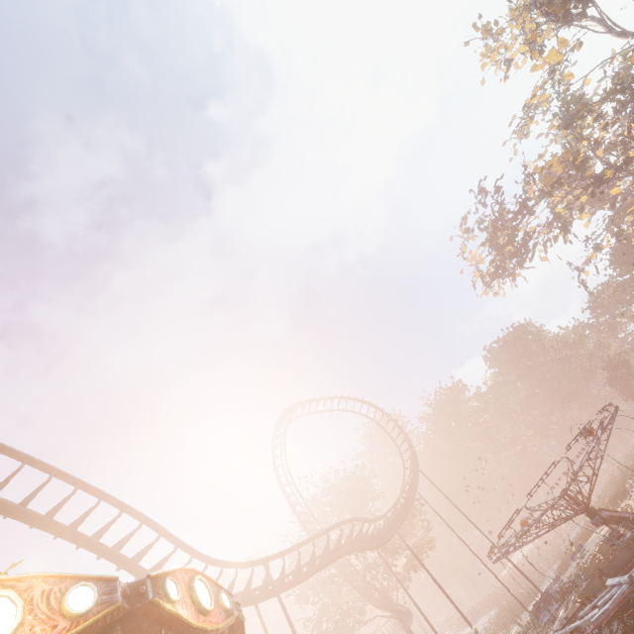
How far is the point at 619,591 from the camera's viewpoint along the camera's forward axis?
1038cm

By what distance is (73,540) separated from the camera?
35.8 ft

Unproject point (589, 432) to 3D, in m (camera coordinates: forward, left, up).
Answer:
(13.95, -12.01, -5.08)

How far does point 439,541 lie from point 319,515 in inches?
1685

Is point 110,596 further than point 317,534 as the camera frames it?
No

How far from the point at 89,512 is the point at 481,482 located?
6886 centimetres

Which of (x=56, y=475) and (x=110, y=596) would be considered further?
(x=56, y=475)

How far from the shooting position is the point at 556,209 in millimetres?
40969

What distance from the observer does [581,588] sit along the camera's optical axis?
1148cm

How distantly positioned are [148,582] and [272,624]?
9676 centimetres

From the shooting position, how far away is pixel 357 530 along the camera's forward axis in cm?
3203

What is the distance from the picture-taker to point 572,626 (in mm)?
11859

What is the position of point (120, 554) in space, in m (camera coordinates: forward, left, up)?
(11.76, 7.29, -8.80)

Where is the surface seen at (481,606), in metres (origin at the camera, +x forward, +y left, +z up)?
(48.41, -25.19, -44.25)

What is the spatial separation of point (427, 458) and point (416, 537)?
154 ft

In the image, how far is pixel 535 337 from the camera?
6612cm

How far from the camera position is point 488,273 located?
40.8 metres

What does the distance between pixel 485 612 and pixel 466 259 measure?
159ft

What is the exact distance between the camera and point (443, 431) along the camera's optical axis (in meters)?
75.0

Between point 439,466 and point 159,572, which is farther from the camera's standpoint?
point 439,466

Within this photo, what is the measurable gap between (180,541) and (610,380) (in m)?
58.9

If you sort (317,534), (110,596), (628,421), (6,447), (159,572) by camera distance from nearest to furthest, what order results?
1. (110,596)
2. (159,572)
3. (6,447)
4. (317,534)
5. (628,421)

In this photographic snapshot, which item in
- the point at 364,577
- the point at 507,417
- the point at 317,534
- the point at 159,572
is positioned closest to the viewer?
the point at 159,572
